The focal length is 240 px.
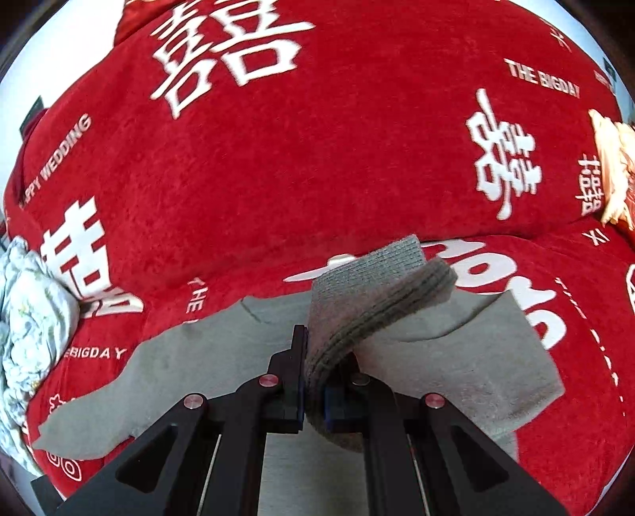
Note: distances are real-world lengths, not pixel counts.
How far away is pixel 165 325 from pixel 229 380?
0.199m

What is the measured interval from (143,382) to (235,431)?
0.313 meters

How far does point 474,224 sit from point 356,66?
11.49 inches

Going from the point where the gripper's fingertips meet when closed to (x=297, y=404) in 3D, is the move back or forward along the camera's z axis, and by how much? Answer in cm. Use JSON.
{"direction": "back", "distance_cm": 6.0}

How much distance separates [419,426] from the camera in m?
0.060

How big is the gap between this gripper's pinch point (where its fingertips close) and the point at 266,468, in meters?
0.155

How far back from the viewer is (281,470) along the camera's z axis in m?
0.164

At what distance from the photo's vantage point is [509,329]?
8.02 inches

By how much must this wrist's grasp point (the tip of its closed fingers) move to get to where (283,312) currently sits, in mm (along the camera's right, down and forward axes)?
(-38, 19, 187)

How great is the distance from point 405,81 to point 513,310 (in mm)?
321

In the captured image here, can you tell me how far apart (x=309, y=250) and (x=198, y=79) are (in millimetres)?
303

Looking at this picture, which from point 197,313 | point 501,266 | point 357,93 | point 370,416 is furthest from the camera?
point 197,313

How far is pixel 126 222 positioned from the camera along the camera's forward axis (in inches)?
13.00

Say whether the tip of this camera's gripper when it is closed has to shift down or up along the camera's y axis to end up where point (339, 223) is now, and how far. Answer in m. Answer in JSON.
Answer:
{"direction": "up", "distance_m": 0.098}

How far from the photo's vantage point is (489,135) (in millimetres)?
251

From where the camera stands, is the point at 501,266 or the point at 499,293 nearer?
the point at 499,293

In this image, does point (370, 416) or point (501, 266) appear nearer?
point (370, 416)

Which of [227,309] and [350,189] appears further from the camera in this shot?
[227,309]

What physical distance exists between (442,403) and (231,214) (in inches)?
12.11

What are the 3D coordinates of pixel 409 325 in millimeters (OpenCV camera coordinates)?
(111, 62, 256)

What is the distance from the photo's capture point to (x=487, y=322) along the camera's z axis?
222mm

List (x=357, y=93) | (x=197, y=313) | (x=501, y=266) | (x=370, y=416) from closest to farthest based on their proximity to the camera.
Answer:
(x=370, y=416) → (x=357, y=93) → (x=501, y=266) → (x=197, y=313)

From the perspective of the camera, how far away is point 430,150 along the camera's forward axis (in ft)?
0.867

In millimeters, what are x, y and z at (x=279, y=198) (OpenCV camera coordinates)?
(-40, -91, 295)

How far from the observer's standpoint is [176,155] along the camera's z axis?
0.913 ft

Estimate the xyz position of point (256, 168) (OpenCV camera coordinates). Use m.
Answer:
(-0.069, -0.128, 0.280)

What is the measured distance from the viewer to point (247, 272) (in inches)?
14.96
